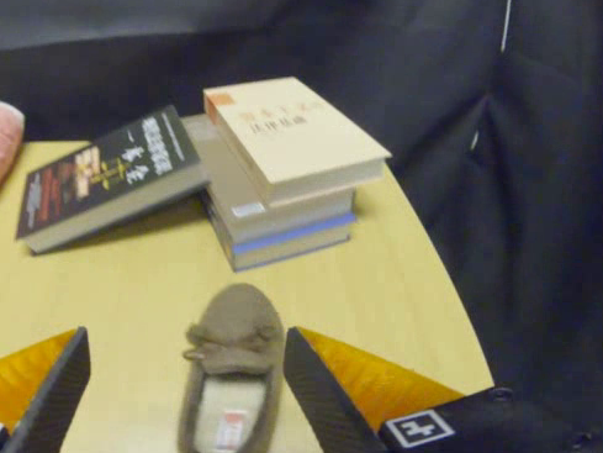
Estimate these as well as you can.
In this image, the point at [111, 112] is behind the dark book located at [110, 178] by roughly 27.3 centimeters.
The brown slipper-style shoe located at [233, 386] appears at a camera distance of 31.9 centimeters.
The depth at the point at [180, 361] is 35.8 centimeters.
A string stretched from the dark book located at [110, 178] to the brown slipper-style shoe located at [233, 386] would measure 32.3 centimeters.
